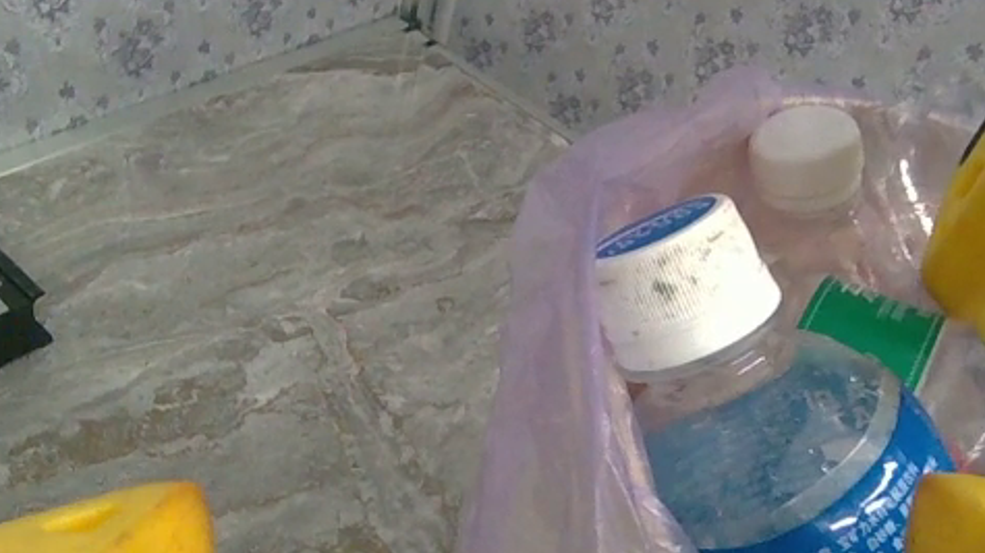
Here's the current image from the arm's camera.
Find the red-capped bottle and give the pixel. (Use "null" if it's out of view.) null
